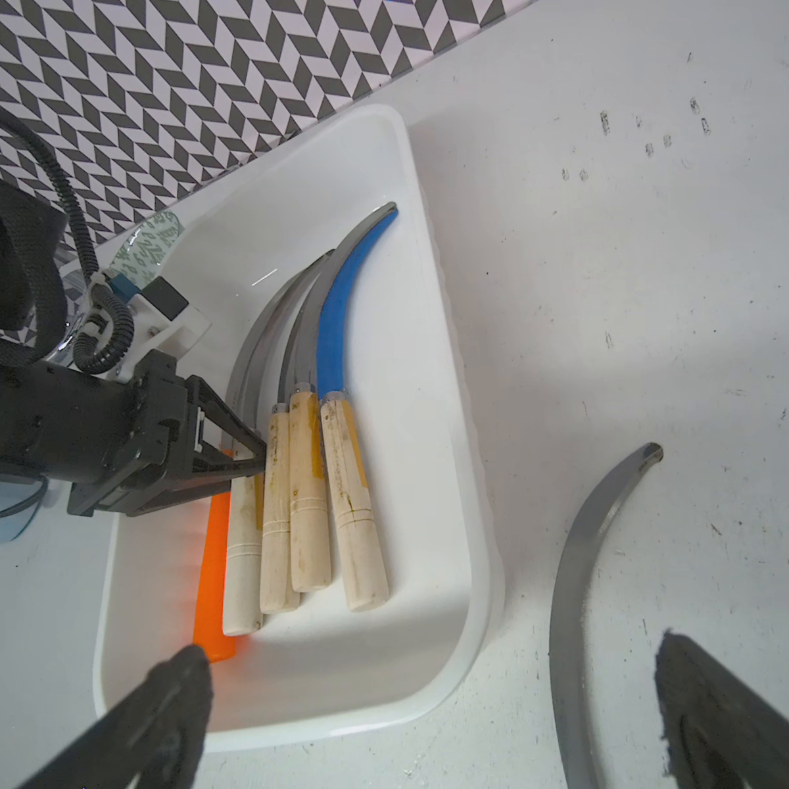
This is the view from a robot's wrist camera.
If a curtain were drawn across the photo starting from the right edge, would the grey-bladed sickle near column 572, row 580 be hidden before the centre is?

Yes

If the grey-bladed sickle near column 572, row 580 were pushed directly away from the centre of the photo, which way would it move in the image, left or right?

Right

